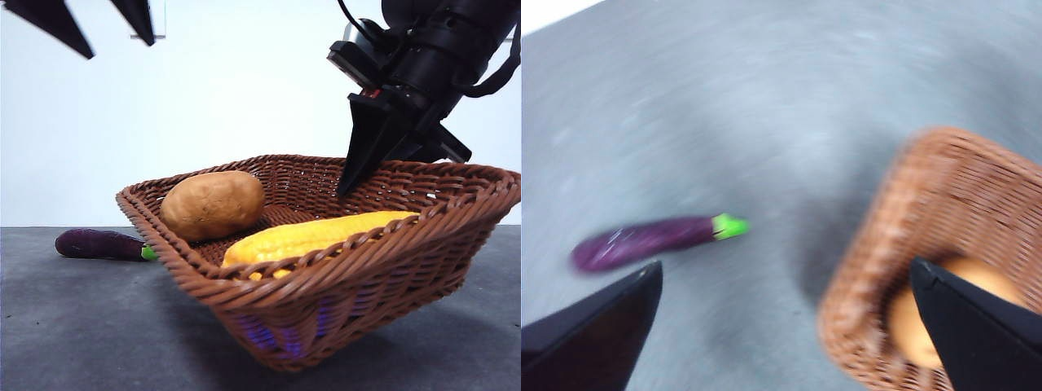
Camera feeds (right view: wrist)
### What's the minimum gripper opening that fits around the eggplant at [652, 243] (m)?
0.032 m.

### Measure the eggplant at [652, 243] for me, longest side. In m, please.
0.160 m.

